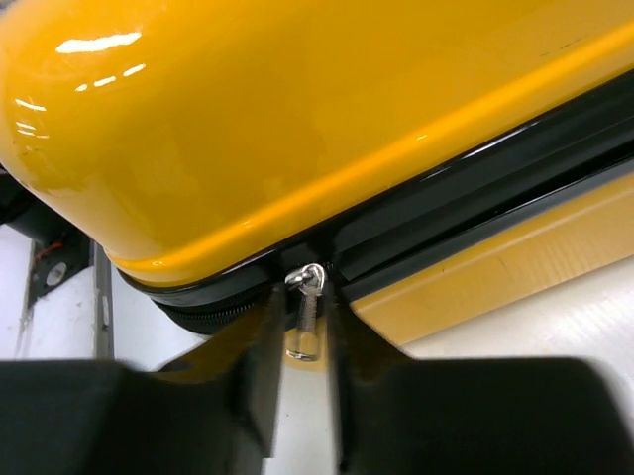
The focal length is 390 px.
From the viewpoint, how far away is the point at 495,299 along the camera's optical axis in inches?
7.90

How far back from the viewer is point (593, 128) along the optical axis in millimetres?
125

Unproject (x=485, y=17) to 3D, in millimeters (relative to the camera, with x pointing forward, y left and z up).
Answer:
(100, -43, 58)

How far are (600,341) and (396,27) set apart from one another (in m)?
0.194

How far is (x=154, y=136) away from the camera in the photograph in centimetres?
10.6

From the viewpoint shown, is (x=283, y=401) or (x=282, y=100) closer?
(x=282, y=100)

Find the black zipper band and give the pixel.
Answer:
[475,188]

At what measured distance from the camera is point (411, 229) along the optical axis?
142 mm

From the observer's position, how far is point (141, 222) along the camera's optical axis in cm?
12.4

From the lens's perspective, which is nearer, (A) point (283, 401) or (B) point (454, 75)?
(B) point (454, 75)

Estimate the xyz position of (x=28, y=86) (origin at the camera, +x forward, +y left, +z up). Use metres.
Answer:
(0.101, 0.076, 0.040)

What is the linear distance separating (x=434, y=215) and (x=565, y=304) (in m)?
0.131

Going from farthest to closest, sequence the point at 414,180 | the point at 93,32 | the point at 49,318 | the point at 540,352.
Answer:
1. the point at 49,318
2. the point at 540,352
3. the point at 414,180
4. the point at 93,32

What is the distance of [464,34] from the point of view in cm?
10.2

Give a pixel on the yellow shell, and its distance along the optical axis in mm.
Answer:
[297,119], 110 mm

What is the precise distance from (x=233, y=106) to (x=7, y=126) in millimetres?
60

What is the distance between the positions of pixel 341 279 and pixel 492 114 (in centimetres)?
7.5

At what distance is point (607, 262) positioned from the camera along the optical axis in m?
0.196

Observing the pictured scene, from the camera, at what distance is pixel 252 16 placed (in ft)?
0.299
